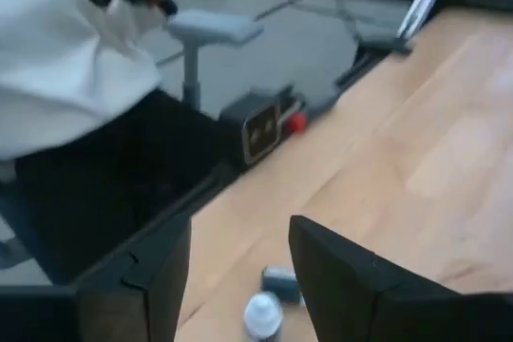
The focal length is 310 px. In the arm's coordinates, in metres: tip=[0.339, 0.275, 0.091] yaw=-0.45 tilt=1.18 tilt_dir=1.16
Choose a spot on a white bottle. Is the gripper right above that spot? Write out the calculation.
White bottle: pixel (266, 309)
Spot straight below the gripper: (250, 297)
Error right in the picture ≈ 0.007 m
Error up in the picture ≈ -0.005 m
Picture right, in the arm's axes = (cos(yaw), sin(yaw)) = (cos(-0.45), sin(-0.45)) = (0.900, -0.435)
Picture up, in the arm's axes = (-sin(yaw), cos(yaw)) = (0.435, 0.900)
Move = error right × picture right + error up × picture up = 0.007 × (0.900, -0.435) + (-0.005) × (0.435, 0.900) = (0.004, -0.008) m
New position = tip + move = (0.339, 0.275) + (0.004, -0.008) = (0.343, 0.267) m
Length of the move = √(0.004² + (-0.008)²) = 0.009 m
Lined up (within 0.02 m)? 0.009 < 0.02, so yes
